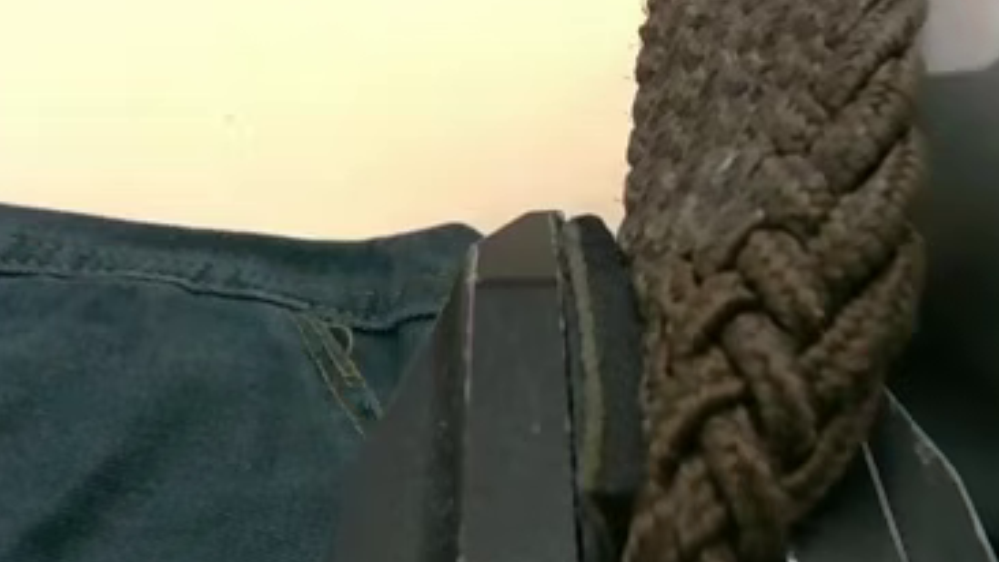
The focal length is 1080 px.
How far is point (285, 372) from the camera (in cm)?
28.1
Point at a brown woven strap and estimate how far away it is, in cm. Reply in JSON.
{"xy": [771, 244], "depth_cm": 6.3}
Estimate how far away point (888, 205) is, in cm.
6.3
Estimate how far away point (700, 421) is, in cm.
6.1
